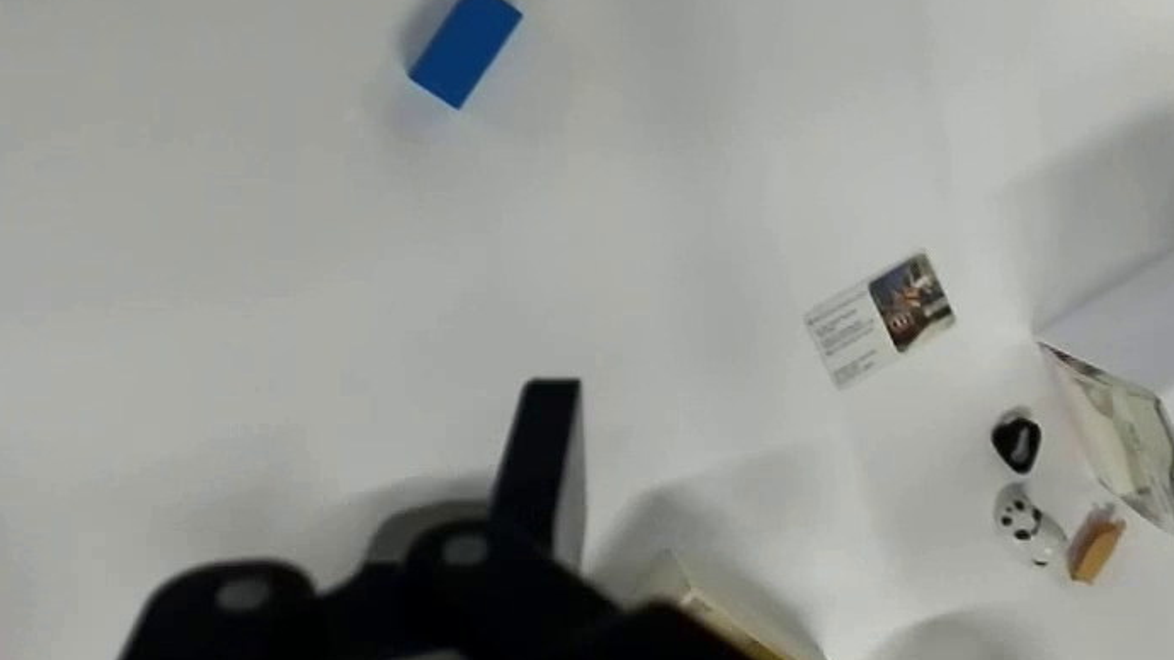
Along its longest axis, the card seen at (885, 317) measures 3.3 inches.
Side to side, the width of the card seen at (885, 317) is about 2.0 inches.
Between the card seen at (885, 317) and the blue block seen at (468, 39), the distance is 11.4 inches.
